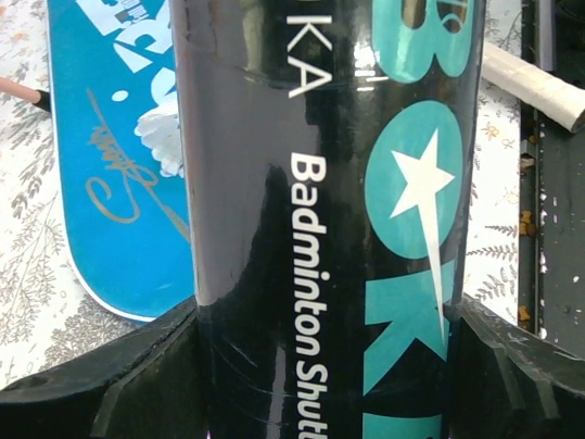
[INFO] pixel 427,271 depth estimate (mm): 85
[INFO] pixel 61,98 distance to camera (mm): 507
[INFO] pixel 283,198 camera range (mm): 78
